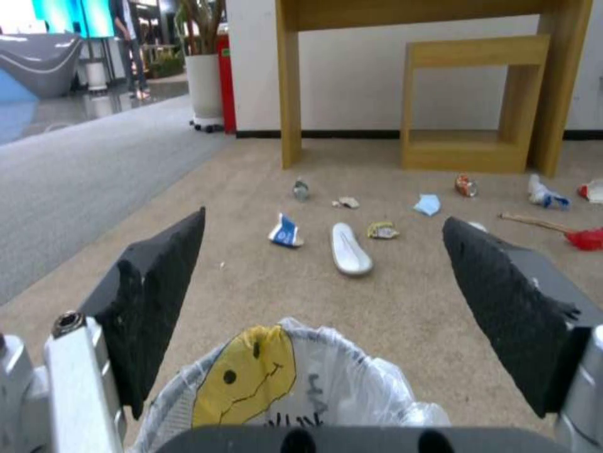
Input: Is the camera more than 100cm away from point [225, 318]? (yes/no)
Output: No
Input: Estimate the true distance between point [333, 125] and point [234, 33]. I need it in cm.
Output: 86.7cm
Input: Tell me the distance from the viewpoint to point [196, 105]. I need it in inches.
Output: 103.4in
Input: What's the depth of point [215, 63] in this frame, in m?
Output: 2.496m
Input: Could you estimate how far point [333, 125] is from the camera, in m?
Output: 2.240m
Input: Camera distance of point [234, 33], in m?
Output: 2.199m
